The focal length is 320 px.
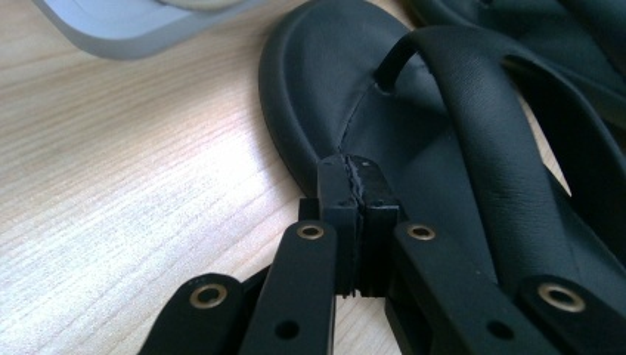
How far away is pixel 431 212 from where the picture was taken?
13.3cm

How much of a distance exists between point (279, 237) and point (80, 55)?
0.11 meters

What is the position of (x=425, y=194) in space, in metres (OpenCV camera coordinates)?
(0.051, 0.008, 0.144)

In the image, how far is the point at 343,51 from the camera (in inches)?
6.16

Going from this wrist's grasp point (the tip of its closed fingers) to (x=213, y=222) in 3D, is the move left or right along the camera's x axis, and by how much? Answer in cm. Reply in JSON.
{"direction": "left", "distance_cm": 4.9}

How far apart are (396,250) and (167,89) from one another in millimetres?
119

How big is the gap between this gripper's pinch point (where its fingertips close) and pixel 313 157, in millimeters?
23

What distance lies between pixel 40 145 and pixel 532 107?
205 millimetres

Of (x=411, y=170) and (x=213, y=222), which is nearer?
(x=213, y=222)

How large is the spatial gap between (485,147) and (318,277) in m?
0.08

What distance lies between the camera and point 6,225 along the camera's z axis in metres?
0.10

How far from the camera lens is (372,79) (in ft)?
0.52

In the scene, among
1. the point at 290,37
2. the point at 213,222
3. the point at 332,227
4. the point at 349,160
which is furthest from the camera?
the point at 290,37

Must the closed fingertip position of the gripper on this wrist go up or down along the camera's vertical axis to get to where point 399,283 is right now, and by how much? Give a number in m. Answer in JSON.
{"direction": "down", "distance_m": 0.023}

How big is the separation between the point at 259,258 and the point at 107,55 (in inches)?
4.18

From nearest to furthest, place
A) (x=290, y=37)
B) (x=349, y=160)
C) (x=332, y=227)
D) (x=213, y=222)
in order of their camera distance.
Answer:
(x=332, y=227) → (x=349, y=160) → (x=213, y=222) → (x=290, y=37)

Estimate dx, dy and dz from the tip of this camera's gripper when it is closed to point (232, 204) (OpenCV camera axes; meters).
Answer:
(-0.043, 0.009, 0.019)

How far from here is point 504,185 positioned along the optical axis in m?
0.11

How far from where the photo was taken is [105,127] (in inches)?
4.93

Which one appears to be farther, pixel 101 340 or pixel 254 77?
pixel 254 77

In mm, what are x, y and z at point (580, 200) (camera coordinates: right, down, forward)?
(126, 11, 149)

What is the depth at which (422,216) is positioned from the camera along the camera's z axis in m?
0.13

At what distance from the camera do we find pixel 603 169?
139 mm

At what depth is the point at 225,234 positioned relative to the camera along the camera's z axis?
0.13 metres

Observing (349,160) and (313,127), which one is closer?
(349,160)

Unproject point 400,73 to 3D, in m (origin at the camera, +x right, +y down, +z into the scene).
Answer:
(0.044, -0.052, 0.160)
